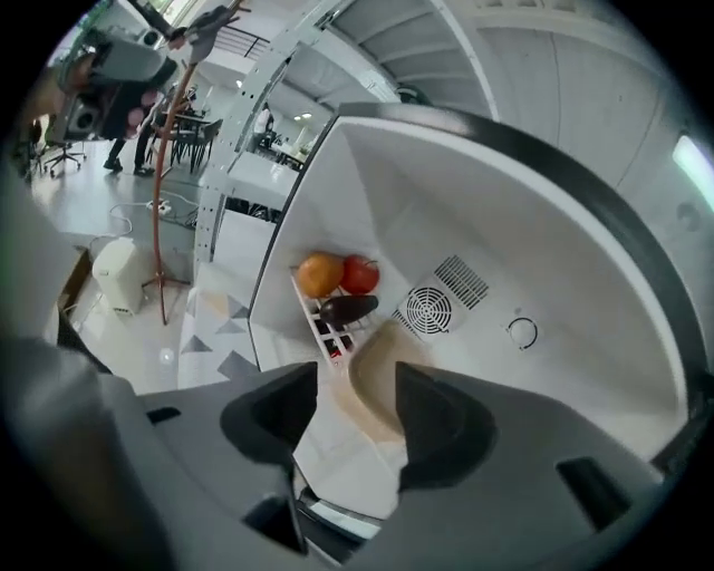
[request] I'm wondering whether the round fan grille is less wide than 11 centimeters.
[reply] yes
[request] Work out how far the round fan grille at (426, 309) is from the dark aubergine at (348, 309). Answer in centimeters. A rough figure will do. Tell me briefly.
[reply] roughly 13 centimeters
[request] The dark aubergine vs the red fruit, which is nearer the lens? Tell me briefly.
[reply] The dark aubergine sits closer.
